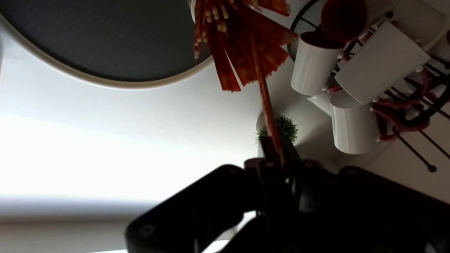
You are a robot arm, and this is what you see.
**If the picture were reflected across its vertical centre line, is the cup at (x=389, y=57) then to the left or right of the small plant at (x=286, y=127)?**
Left

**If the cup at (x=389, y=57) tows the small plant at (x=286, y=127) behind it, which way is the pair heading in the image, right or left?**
Right

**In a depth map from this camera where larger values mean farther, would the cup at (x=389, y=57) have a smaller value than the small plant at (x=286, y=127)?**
Yes

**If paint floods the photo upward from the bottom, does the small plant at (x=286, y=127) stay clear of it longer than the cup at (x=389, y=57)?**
No

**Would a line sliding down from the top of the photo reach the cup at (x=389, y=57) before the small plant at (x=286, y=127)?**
Yes

